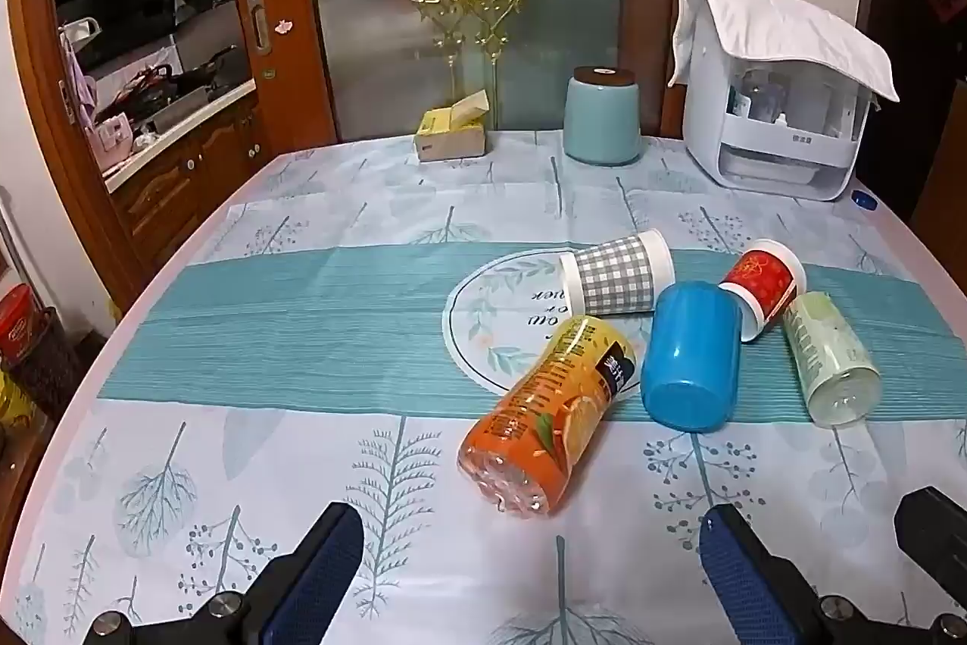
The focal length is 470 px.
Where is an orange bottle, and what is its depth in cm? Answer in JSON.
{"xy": [522, 453], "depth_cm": 24.2}
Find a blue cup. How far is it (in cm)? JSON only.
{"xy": [690, 367], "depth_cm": 28.8}
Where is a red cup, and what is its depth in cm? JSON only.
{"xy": [765, 279], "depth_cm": 34.6}
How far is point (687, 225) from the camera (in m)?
0.507
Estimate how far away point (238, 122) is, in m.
1.413
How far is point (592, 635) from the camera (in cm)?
23.0
